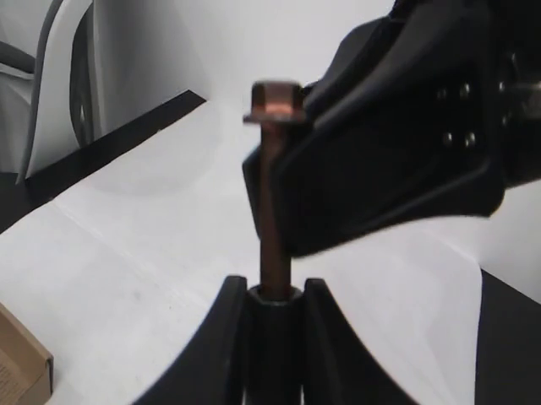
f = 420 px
Judge whether the surface at (450, 199) lies more than 10 inches away from the camera.
(A) No
(B) Yes
(A)
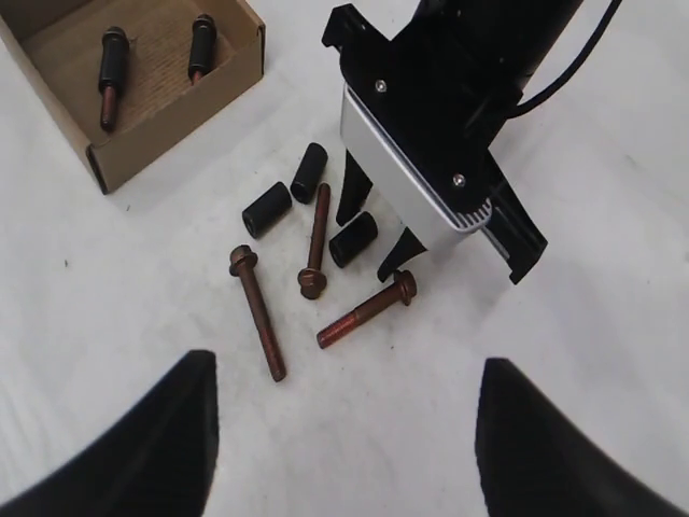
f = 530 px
Judge whether the surface at (618, 184) lies more than 10 inches away from the camera.
(A) No
(B) Yes
(B)
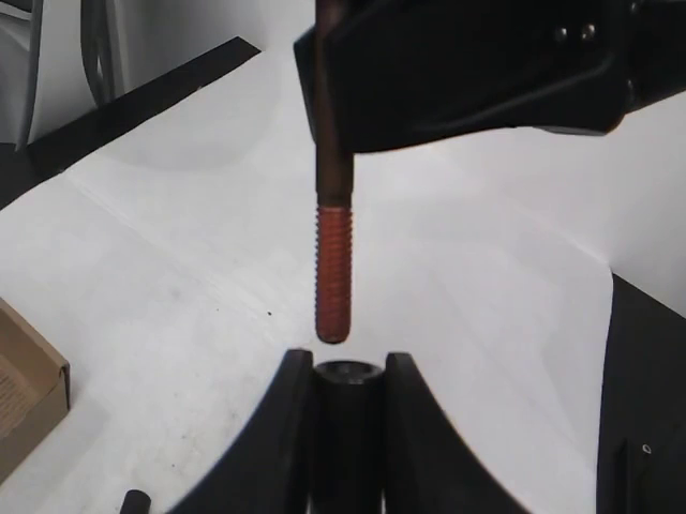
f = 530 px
Judge whether the surface at (72, 111) lies more than 10 inches away from the camera.
(A) Yes
(B) No
(A)
